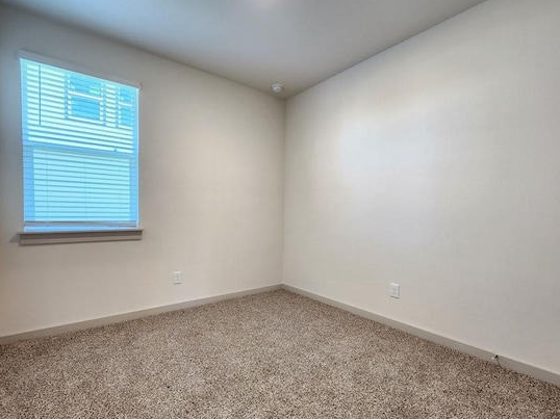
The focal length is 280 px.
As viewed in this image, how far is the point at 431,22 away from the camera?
7.59 feet

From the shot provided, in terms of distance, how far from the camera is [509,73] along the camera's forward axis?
2.00 metres

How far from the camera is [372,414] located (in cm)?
142

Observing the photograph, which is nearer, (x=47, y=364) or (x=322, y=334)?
(x=47, y=364)

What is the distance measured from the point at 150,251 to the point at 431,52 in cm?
295

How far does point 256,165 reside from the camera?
343 cm

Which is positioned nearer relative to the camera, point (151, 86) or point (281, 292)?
point (151, 86)

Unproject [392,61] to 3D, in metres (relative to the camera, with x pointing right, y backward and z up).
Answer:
(0.99, -2.64, 1.30)

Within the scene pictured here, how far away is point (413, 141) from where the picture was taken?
249 centimetres

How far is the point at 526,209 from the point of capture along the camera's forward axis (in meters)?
1.92

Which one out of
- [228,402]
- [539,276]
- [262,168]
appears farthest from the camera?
[262,168]

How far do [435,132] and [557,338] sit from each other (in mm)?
1555

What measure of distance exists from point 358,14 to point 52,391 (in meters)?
3.13

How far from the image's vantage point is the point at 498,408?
1531mm

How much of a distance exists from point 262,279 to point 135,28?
2815 mm

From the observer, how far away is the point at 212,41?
243cm

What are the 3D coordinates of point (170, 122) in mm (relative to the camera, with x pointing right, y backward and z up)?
(-1085, -2730, 853)

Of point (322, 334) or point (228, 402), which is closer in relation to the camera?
point (228, 402)

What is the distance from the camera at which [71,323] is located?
7.13ft

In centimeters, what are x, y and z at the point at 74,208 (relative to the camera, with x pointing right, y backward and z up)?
(-171, -222, 1)

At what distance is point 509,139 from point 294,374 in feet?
6.78

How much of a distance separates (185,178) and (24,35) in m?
1.58

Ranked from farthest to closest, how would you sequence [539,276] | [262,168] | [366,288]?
1. [262,168]
2. [366,288]
3. [539,276]
